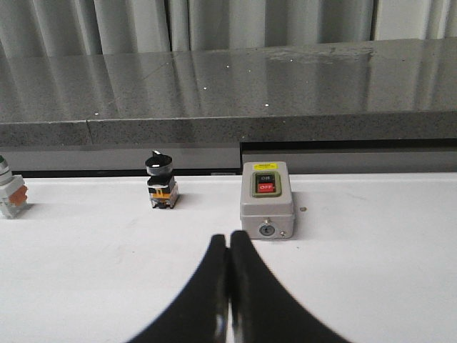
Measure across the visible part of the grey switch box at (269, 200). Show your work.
Actual size ≈ 5.5 cm
Endpoints: (240, 200), (292, 200)
Size in pixels = 292 - 240 = 52 px
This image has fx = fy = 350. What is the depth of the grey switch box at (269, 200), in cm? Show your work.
Depth = focal length × actual size / size in pixels = 350 × 5.5 / 52 = 37.0 cm
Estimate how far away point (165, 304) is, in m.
0.327
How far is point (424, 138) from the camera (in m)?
0.476
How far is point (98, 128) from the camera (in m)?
0.519
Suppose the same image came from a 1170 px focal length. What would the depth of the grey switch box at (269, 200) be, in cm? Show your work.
Depth = focal length × actual size / size in pixels = 1170 × 5.5 / 52 = 123.8 cm
